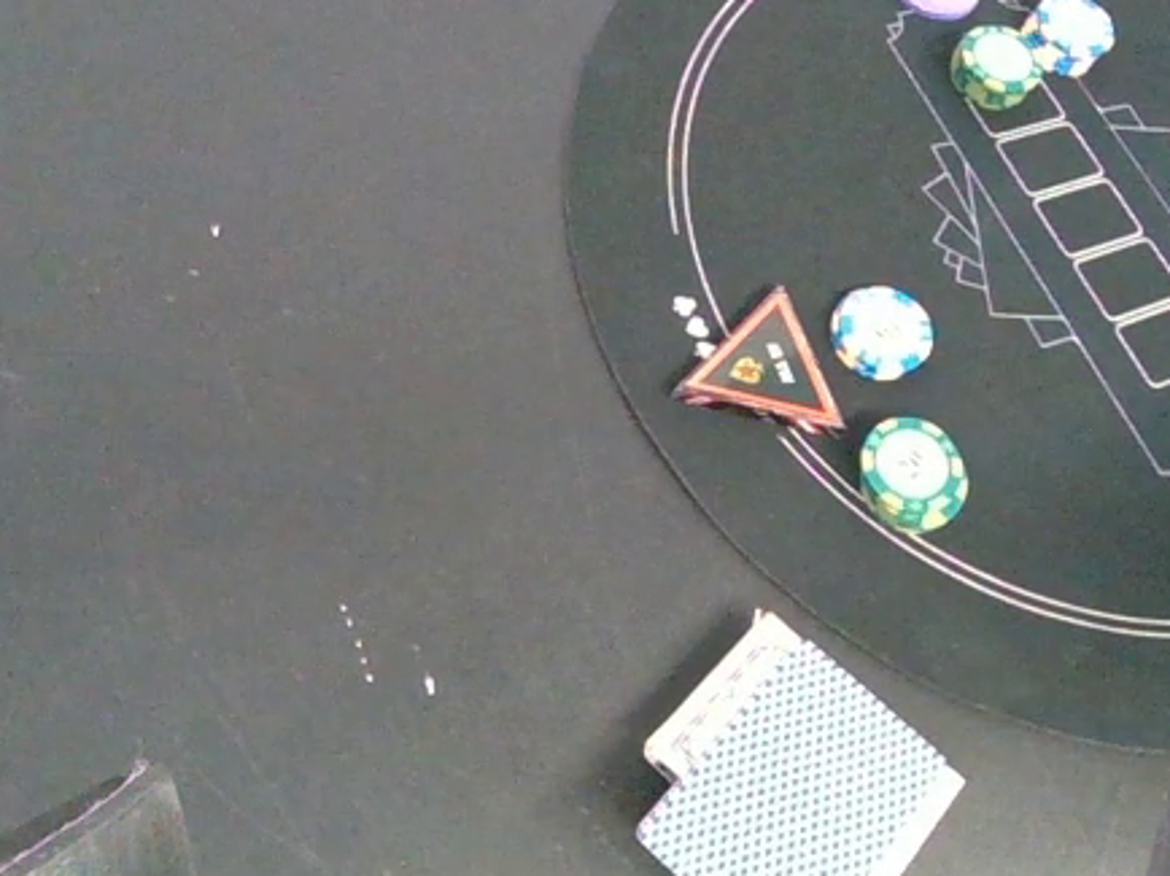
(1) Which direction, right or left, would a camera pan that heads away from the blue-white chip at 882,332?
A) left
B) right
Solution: A)
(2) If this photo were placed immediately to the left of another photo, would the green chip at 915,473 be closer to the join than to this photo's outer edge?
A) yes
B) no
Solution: A)
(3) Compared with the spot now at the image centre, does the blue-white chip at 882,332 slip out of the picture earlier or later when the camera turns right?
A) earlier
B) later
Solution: B)
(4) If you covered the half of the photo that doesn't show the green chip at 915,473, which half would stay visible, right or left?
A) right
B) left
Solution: A)
